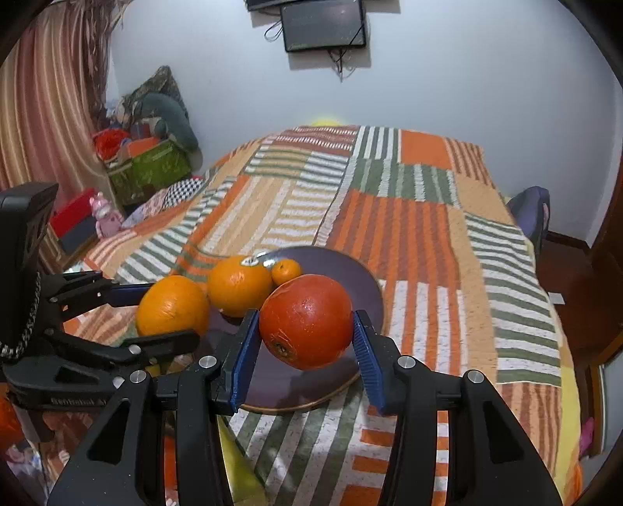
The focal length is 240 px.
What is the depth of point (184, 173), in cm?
146.3
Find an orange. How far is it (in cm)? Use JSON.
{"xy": [238, 281], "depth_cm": 21.8}
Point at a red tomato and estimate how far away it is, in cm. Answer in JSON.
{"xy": [306, 318], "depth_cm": 9.7}
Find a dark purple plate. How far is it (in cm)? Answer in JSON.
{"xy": [280, 387], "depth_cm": 17.6}
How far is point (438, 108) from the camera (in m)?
0.89
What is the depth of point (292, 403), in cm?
15.7
